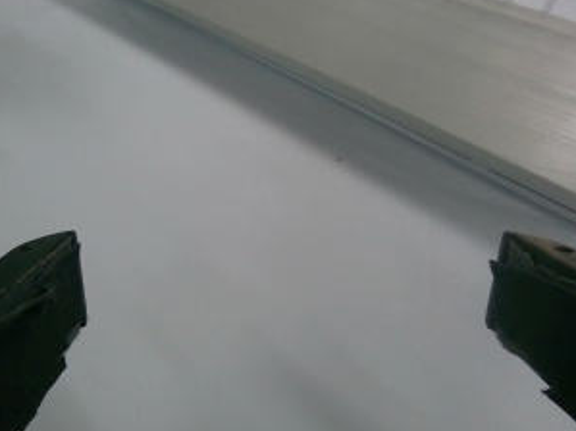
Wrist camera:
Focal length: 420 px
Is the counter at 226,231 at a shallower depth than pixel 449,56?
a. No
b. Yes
b.
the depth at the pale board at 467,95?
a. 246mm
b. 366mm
a.
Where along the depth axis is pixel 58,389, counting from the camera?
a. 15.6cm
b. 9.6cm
a.
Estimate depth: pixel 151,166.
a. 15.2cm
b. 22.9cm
b.
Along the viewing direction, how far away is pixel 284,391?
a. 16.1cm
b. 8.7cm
a.
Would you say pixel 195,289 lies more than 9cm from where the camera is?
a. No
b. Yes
b.
